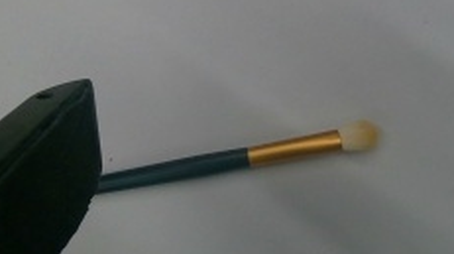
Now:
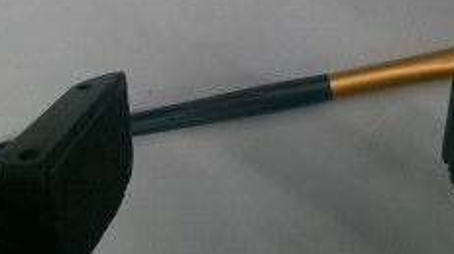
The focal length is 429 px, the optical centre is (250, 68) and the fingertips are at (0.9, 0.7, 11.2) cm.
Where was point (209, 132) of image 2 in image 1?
[153, 192]
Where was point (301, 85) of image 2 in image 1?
[226, 155]
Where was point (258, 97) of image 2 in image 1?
[192, 164]
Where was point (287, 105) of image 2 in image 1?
[215, 170]
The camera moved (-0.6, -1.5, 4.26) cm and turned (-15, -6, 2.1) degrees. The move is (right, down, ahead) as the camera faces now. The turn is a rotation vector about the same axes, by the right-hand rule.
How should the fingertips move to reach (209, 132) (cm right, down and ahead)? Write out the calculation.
In image 1: (153, 192)
Lens distortion: small
Without the rotation = (153, 192) rotated by (15, 6, -2.1) degrees = (205, 78)
Shift in y = 78 - 132 = -54 px
Pixels from centre = 78 - 68 = 10 px
Depth = (focal length * move down - pixels from centre * move ahead) / shift = (429 * (-1.5) - 10 * 4.26) / (-54) = (-643.5 - 42.6) / (-54) = -686.1 / (-54) = 12.7 cm
Right of the camera = (x - centre x) * depth / focal length = (209 - 250) * 12.7 / 429 = -1.2 cm
Down from the camera = (y - centre y) * depth / focal length = (132 - 68) * 12.7 / 429 = 1.9 cm
Offset = (right, down, depth) - fingertips = (-1.2, 1.9, 12.7) - (0.9, 0.7, 11.2) = (-2.1, 1.2, 1.5) cm
Between the fingers? maybe
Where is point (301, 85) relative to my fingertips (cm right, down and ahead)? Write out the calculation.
In image 1: (226, 155)
Lens distortion: small
Without the rotation = (226, 155) rotated by (15, 6, -2.1) degrees = (272, 41)
Shift in y = 41 - 85 = -44 px
Pixels from centre = 41 - 68 = -27 px
Depth = (focal length * move down - pixels from centre * move ahead) / shift = (429 * (-1.5) - (-27) * 4.26) / (-44) = (-643.5 - (-115.02)) / (-44) = -528.48 / (-44) = 12.0 cm
Right of the camera = (x - centre x) * depth / focal length = (301 - 250) * 12.0 / 429 = 1.4 cm
Down from the camera = (y - centre y) * depth / focal length = (85 - 68) * 12.0 / 429 = 0.5 cm
Offset = (right, down, depth) - fingertips = (1.4, 0.5, 12.0) - (0.9, 0.7, 11.2) = (0.5, -0.2, 0.8) cm
Between the fingers? maybe
